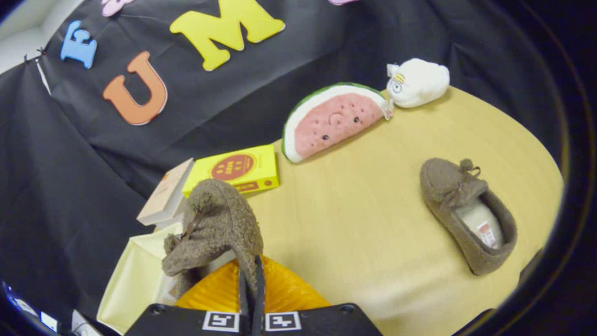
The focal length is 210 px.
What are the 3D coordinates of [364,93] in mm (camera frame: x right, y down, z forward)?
(173, -208, 468)

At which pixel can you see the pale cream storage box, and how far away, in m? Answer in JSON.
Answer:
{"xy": [134, 280], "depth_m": 0.255}

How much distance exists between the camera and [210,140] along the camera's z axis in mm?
812

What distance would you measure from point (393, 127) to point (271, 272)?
52.9 cm

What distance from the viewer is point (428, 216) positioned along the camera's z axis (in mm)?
280

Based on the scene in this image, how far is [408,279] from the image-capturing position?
0.212 m

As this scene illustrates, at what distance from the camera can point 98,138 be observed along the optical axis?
69.7 centimetres

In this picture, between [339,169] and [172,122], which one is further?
[172,122]

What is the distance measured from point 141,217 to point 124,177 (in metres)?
0.567

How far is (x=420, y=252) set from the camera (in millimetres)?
238

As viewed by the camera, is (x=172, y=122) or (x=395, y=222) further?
(x=172, y=122)

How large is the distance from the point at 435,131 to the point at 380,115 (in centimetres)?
16.1

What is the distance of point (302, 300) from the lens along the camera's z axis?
0.085 m

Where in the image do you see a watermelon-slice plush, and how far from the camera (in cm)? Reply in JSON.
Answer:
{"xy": [333, 119], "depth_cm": 49.8}

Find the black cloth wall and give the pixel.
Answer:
(33,186)

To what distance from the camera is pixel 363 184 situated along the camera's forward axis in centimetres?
41.0

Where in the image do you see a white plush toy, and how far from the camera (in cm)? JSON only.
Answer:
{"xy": [416, 83], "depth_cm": 44.4}

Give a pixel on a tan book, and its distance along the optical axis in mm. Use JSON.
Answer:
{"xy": [165, 193], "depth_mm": 554}

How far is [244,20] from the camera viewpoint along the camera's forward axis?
549mm

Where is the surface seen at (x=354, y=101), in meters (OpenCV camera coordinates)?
(0.143, -0.184, 0.478)

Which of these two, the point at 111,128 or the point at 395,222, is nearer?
the point at 395,222

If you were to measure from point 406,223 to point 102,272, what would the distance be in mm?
1278

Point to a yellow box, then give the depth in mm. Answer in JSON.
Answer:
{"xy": [235, 170], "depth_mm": 542}
